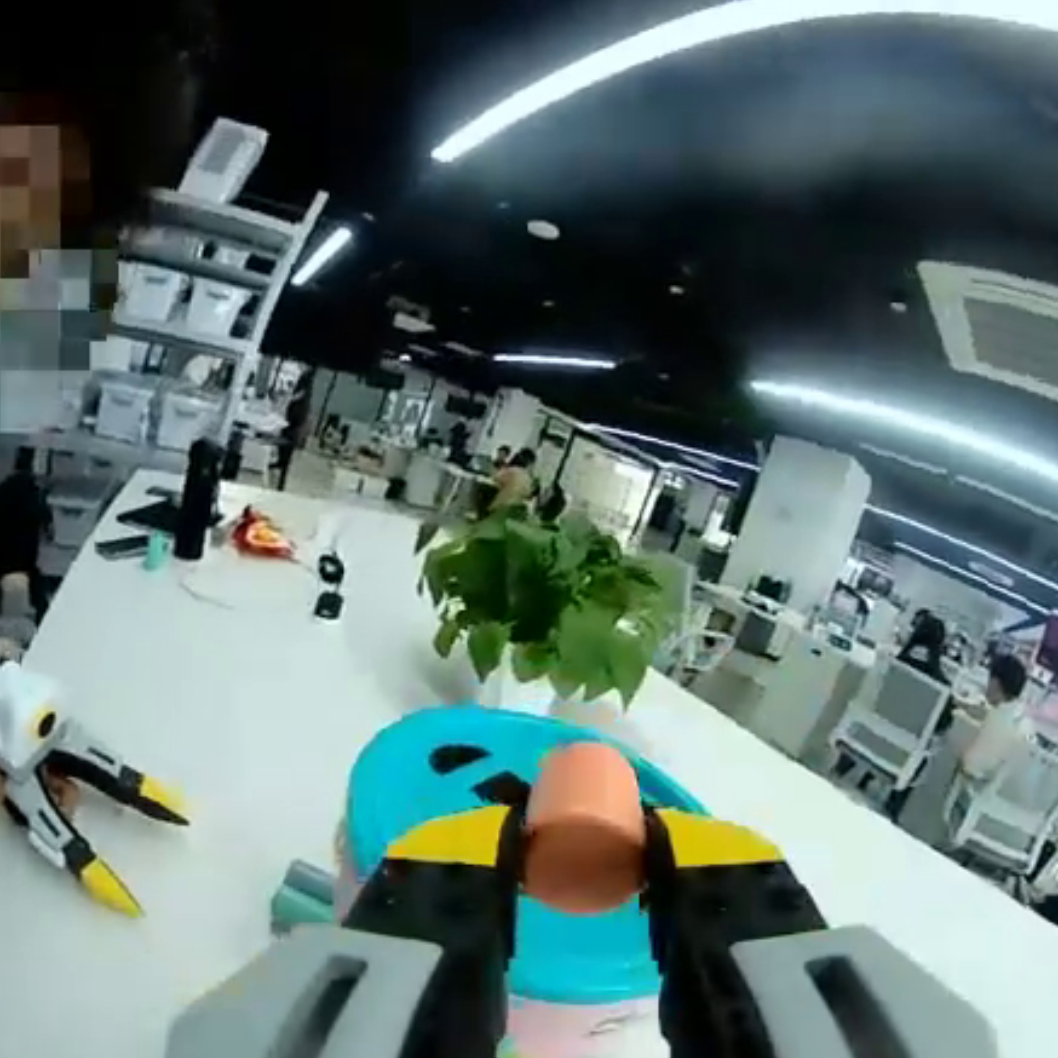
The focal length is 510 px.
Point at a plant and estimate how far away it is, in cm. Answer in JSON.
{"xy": [584, 611], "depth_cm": 59.9}
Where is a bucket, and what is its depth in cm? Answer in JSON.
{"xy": [584, 979], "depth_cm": 14.1}
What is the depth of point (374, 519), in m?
1.66
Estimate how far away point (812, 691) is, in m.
2.98
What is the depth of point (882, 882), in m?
0.54
